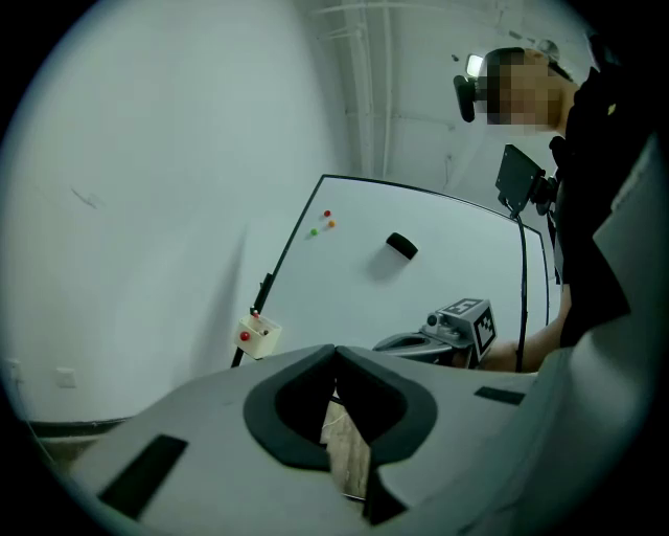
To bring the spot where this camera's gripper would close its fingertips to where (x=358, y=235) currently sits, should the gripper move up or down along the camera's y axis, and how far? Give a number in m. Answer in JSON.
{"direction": "up", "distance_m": 0.176}

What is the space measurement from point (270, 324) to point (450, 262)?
2.259 ft

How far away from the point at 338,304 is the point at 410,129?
8.700 feet

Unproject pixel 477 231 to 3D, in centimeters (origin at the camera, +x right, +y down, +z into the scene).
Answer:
(58.3, -14.1, 50.2)

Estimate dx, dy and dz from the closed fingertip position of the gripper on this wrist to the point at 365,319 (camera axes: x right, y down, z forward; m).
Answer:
(0.095, 0.118, 0.379)

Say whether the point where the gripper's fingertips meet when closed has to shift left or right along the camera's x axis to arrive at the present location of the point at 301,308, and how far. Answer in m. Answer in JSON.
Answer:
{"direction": "left", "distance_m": 0.120}

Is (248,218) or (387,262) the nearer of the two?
(387,262)

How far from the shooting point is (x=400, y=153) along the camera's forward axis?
83.14 inches

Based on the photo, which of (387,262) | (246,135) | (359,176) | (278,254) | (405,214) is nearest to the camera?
(387,262)

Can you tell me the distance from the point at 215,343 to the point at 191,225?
750 mm

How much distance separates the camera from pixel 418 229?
555mm

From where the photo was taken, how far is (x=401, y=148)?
202.3 cm

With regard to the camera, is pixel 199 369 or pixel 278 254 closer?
pixel 199 369

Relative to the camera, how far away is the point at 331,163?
1777 millimetres

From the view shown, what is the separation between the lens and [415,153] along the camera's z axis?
2.03 m

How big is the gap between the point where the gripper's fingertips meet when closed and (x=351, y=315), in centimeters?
40.9

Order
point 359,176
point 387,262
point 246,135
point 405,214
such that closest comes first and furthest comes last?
point 387,262, point 405,214, point 246,135, point 359,176

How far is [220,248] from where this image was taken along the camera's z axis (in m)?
0.77

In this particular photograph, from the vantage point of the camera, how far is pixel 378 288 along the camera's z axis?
51.5 cm

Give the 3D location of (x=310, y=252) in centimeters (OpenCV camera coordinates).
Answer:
(-8.7, -5.4, 60.9)

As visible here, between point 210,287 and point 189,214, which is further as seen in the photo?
point 210,287

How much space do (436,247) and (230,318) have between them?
122.9 centimetres

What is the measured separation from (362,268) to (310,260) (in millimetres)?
196

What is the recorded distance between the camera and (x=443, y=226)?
21.20 inches

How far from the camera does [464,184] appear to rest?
2.11 meters

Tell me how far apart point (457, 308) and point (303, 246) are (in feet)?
1.78

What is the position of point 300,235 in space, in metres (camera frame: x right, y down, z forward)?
(-0.138, -0.133, 0.647)
